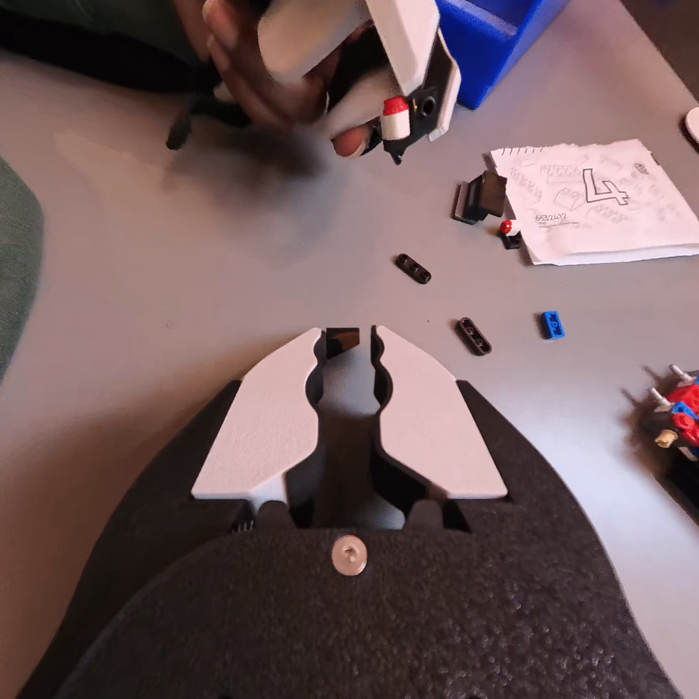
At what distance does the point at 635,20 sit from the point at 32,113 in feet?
1.774

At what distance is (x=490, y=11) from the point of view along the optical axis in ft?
0.899

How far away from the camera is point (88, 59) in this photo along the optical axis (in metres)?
0.192

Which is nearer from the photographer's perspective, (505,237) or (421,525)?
(421,525)

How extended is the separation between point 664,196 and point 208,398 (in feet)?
1.087

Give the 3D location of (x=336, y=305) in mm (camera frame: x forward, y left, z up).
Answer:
(163, 7, 24)

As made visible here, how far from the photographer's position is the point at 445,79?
9.7cm

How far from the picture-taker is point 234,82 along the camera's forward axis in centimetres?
14.5

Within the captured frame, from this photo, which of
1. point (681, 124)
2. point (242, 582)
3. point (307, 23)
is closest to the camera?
point (242, 582)

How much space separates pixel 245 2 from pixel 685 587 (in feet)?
1.089

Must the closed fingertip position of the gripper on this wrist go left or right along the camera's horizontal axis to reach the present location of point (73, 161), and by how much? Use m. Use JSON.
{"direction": "left", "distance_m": 0.163}

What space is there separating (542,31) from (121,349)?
41.6 centimetres

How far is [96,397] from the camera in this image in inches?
5.29

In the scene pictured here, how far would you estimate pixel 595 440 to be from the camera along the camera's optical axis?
0.153m

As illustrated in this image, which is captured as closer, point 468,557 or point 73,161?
point 468,557

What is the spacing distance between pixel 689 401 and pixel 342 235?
0.204 meters

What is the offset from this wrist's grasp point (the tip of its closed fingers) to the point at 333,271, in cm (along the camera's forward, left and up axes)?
(2.5, 0.9, 3.7)

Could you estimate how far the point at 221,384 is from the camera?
5.61 inches

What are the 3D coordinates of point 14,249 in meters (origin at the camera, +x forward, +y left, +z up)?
(0.138, 0.157, 0.047)

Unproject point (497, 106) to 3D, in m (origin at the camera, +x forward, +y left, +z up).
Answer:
(0.233, -0.118, 0.194)

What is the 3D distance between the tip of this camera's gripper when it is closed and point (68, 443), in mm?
132

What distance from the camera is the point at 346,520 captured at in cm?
12.9

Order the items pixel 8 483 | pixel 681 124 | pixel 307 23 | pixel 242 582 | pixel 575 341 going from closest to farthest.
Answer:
1. pixel 242 582
2. pixel 307 23
3. pixel 8 483
4. pixel 575 341
5. pixel 681 124

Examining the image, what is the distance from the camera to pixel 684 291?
0.193 metres

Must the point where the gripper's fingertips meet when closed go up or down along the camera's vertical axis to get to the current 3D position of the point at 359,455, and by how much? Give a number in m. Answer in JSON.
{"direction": "down", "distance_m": 0.058}

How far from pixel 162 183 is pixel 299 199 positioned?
8.1 centimetres
